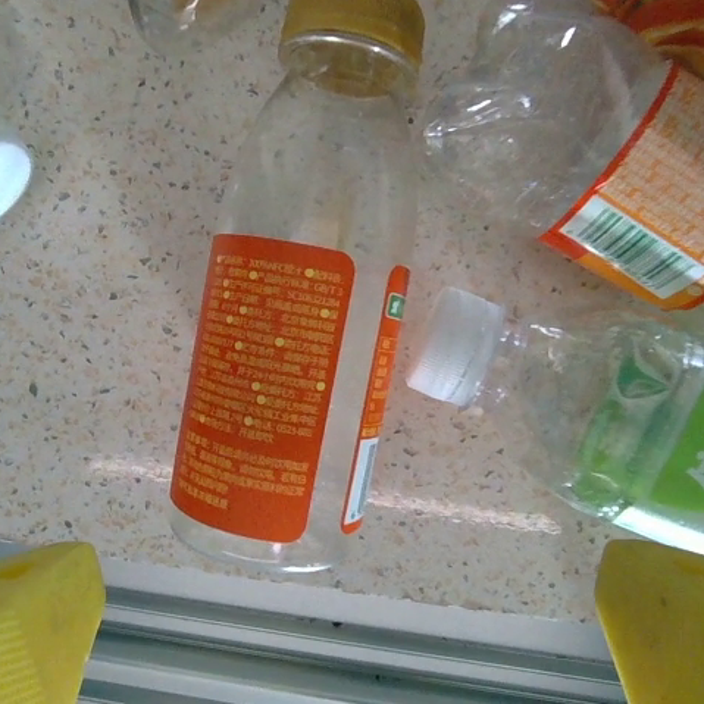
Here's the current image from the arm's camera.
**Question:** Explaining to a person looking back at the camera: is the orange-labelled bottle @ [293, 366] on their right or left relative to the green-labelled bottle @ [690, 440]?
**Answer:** Right.

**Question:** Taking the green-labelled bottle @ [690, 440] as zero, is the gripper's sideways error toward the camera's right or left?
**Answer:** Left.

